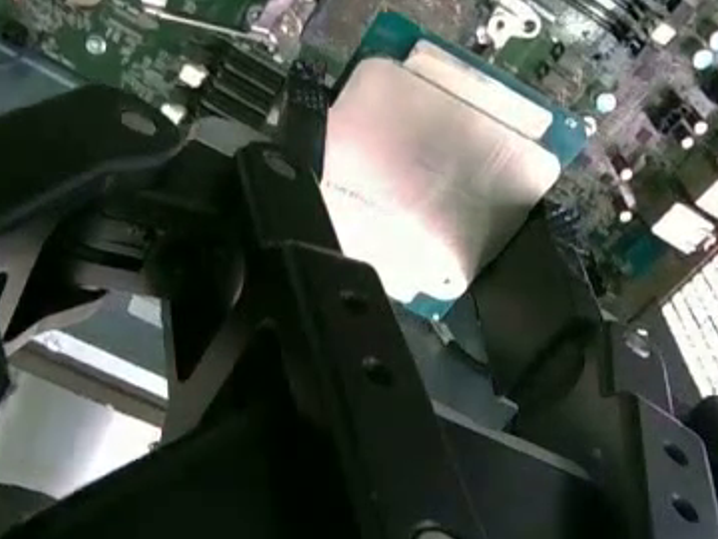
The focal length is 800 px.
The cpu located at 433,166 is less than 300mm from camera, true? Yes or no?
yes

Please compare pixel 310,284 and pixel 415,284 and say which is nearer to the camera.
It looks like pixel 310,284 is nearer.

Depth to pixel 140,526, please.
The camera is 64mm from pixel 140,526.

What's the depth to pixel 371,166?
Around 140mm.

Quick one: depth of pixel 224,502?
Close to 69mm.

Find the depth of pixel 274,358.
Its depth is about 85mm.

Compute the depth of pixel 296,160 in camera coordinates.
About 114mm from the camera.

